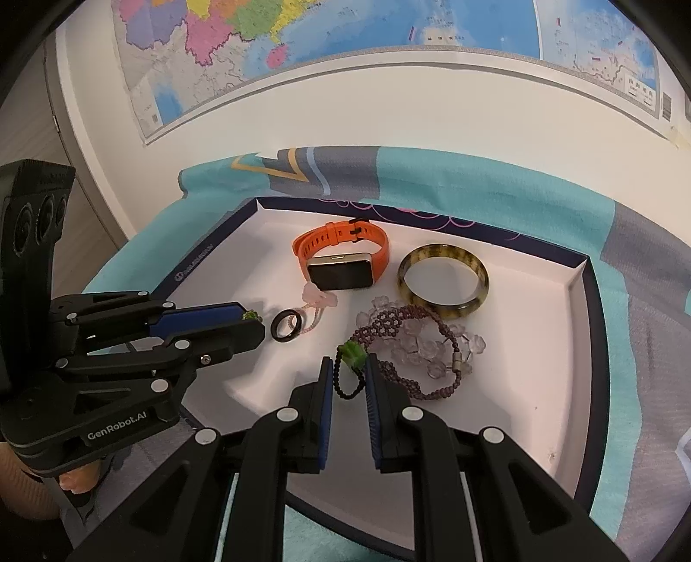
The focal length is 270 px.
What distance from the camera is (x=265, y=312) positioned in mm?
178

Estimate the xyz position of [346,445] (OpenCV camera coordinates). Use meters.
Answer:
(0.000, 0.071, 0.114)

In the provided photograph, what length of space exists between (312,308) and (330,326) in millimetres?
20

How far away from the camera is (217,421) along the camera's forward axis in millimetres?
130

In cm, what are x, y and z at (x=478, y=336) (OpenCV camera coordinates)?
(6.7, 1.9, 12.3)

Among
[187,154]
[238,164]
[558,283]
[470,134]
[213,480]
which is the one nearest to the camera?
[213,480]

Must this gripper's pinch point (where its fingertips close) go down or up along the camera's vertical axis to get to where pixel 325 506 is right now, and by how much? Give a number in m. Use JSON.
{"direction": "down", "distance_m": 0.058}

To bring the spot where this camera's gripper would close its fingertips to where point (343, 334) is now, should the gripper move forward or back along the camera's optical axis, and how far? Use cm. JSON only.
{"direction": "forward", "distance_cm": 2.7}

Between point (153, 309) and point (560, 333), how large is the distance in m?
0.245

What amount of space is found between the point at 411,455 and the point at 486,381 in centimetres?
7.7

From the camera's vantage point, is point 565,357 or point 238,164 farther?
point 238,164

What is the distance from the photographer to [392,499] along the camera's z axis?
0.303ft

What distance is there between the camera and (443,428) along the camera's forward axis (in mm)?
70

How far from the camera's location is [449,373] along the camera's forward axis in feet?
0.395

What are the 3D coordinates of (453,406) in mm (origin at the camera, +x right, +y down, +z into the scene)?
(53, 53, 116)

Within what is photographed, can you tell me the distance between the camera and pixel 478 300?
0.145 m

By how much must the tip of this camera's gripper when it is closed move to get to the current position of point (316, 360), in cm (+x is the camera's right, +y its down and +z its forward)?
(-1.8, -0.1, 1.8)

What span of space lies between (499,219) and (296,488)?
26.8cm

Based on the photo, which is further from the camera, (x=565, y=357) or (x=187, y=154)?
(x=187, y=154)

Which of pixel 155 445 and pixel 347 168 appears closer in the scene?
pixel 155 445

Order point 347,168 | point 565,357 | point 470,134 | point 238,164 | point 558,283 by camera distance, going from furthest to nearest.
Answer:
point 238,164 > point 347,168 > point 470,134 > point 558,283 > point 565,357

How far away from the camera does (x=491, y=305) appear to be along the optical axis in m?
0.149

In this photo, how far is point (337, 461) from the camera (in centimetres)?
10.9

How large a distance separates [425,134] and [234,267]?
22.5cm

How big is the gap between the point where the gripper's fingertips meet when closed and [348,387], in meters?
0.011

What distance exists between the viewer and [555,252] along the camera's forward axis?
0.449ft

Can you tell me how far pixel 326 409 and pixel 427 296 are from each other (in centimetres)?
10.4
